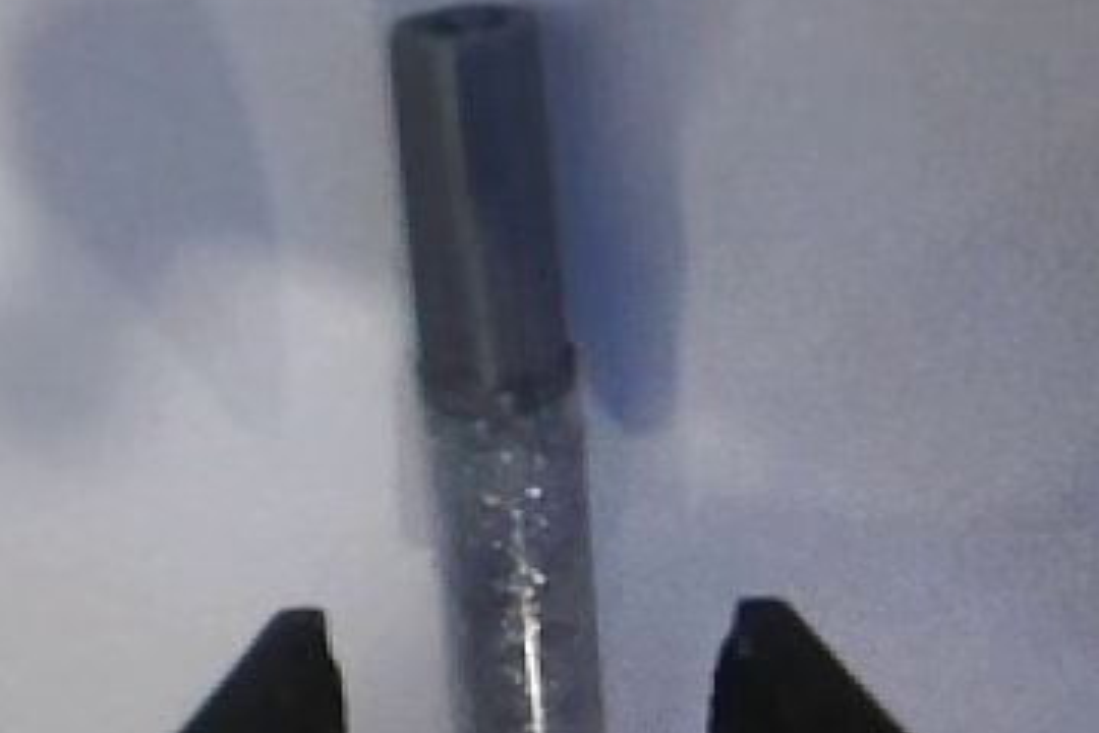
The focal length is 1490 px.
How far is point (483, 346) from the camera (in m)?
0.123
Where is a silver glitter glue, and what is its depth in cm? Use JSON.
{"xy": [499, 426], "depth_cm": 12.7}
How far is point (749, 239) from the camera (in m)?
0.130
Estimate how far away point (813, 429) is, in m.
0.137
